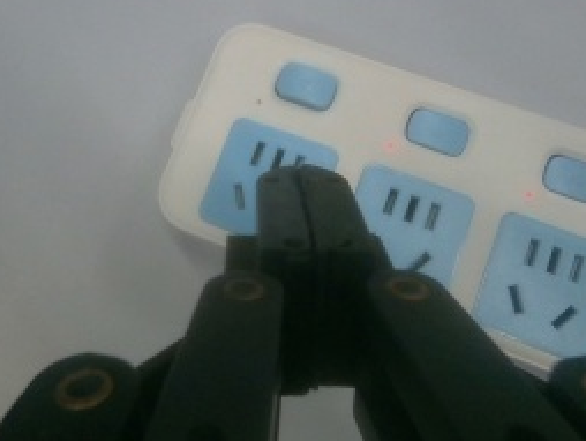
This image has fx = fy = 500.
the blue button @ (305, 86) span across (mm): 13
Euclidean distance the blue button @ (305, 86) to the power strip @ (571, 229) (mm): 88
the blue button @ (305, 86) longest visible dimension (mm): 18
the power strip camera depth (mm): 143
